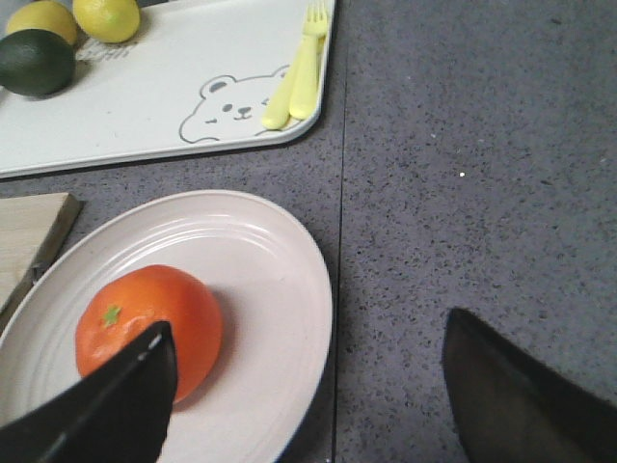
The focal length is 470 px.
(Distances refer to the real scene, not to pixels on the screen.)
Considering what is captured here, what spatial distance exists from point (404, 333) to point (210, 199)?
15.1cm

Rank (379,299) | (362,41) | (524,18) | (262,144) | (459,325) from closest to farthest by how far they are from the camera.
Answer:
1. (459,325)
2. (379,299)
3. (262,144)
4. (524,18)
5. (362,41)

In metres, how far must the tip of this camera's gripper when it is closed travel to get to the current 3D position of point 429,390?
0.131

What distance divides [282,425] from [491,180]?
0.617 ft

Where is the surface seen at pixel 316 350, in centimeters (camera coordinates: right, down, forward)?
(0.6, 6.3, 23.1)

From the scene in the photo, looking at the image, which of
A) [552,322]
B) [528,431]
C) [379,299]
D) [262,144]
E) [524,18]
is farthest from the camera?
[524,18]

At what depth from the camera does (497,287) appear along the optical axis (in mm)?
249

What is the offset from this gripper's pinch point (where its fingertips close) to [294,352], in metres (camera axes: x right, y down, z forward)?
(-0.009, 0.037, 0.133)

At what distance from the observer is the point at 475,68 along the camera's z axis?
1.201 ft

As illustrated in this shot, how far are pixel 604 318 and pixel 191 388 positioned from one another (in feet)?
0.658

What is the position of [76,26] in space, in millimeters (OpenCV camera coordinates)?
(-270, -229, 565)

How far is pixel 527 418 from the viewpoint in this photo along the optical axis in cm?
7.5

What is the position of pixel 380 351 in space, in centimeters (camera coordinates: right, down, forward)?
(3.8, 6.7, 24.4)

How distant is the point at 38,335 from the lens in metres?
0.288

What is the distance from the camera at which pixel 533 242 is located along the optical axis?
10.24 inches

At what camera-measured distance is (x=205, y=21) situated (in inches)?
20.77

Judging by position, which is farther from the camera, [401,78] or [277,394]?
[401,78]

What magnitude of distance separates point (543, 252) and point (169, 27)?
46.5 centimetres

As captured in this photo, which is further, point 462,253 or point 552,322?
point 462,253

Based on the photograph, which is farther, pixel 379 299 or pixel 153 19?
pixel 153 19

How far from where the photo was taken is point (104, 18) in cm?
50.3

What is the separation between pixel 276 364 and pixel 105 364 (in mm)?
166

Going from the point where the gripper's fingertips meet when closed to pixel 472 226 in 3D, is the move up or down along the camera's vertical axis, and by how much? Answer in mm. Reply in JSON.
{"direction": "up", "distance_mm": 29}

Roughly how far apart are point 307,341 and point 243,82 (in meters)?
0.269

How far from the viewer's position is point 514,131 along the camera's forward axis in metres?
0.315

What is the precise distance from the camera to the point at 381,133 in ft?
1.138

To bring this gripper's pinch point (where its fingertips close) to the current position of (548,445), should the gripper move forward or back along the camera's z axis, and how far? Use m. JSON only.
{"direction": "back", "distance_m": 0.047}
